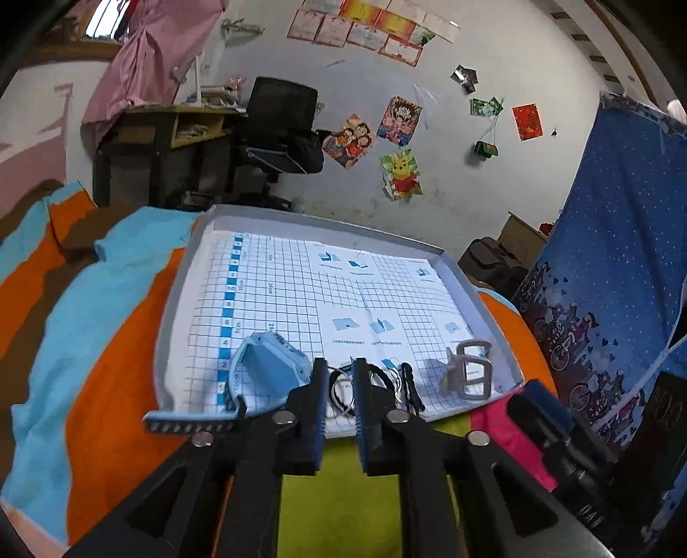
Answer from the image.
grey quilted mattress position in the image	Grey quilted mattress not visible
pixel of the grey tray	(172, 309)
